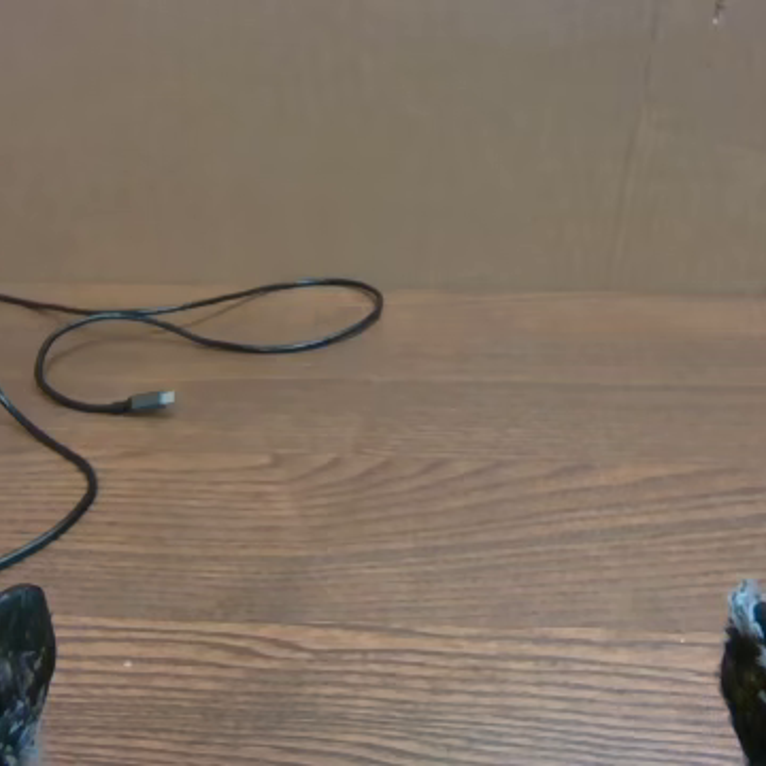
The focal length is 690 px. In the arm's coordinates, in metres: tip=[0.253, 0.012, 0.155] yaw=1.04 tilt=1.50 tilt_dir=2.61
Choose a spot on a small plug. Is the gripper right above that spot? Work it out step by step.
Small plug: pixel (156, 401)
Going straight down, the gripper lands: below the picture
Gap right in the picture ≈ -0.150 m
Gap up in the picture ≈ 0.303 m
Picture right, in the arm's axes = (cos(yaw), sin(yaw)) = (cos(1.04), sin(1.04)) = (0.506, 0.862)
Picture up, in the arm's axes = (-sin(yaw), cos(yaw)) = (-0.862, 0.506)
Move = gap right × picture right + gap up × picture up = -0.150 × (0.506, 0.862) + 0.303 × (-0.862, 0.506) = (-0.337, 0.024) m
Goal = tip + move = (0.253, 0.012) + (-0.337, 0.024) = (-0.084, 0.036) m
Distance to move = √((-0.337)² + 0.024²) = 0.338 m
Lined up (within 0.02 m)? 0.338 ≥ 0.02, so no
